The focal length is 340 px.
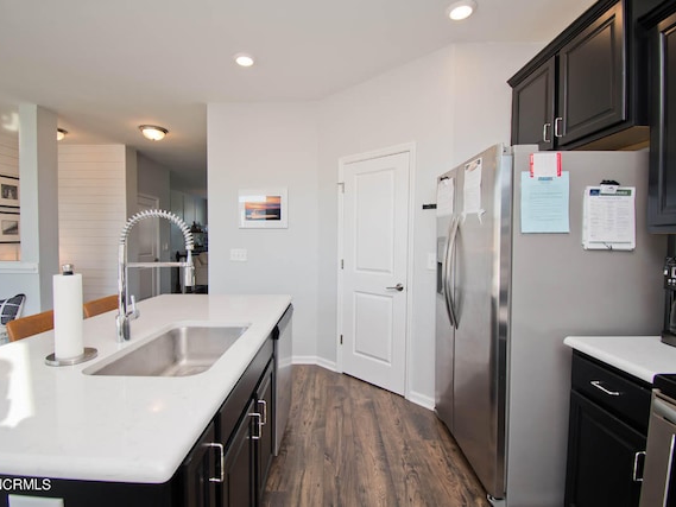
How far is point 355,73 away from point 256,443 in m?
2.85

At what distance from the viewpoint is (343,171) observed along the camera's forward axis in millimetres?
3274

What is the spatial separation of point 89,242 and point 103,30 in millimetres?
3724

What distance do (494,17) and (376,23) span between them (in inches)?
29.5

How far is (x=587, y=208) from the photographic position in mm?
1577

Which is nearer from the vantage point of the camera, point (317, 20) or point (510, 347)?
point (510, 347)

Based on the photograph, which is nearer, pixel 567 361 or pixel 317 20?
pixel 567 361

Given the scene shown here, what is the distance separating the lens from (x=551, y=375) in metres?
1.63

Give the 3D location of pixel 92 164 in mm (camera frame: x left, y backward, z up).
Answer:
(3756, -5071, 1359)

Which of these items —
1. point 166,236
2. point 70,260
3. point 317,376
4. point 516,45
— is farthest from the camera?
point 166,236

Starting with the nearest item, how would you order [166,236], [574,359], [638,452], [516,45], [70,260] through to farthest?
[638,452] < [574,359] < [516,45] < [70,260] < [166,236]

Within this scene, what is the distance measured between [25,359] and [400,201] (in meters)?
2.50

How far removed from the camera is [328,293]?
346 cm

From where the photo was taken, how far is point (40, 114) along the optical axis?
355 centimetres

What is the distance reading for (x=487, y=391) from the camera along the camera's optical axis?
1.70 meters

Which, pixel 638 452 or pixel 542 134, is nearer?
pixel 638 452

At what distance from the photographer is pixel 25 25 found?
7.31ft

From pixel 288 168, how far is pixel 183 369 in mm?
2451

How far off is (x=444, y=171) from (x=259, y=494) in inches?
90.5

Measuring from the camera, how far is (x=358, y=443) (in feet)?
7.15

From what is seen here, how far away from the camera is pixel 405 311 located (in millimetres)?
2854

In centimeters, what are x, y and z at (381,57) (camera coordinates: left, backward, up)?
(-34, -272, 155)

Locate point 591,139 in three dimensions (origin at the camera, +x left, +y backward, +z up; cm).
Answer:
(-126, -176, 57)
